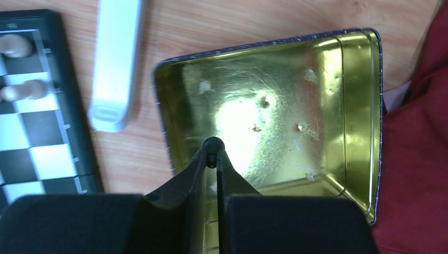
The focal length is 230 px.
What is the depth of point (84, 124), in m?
0.21
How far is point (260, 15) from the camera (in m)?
0.20
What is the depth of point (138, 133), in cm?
22.1
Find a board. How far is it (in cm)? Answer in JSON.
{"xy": [48, 165], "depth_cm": 20.6}
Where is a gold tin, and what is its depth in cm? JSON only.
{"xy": [280, 95], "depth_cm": 21.9}
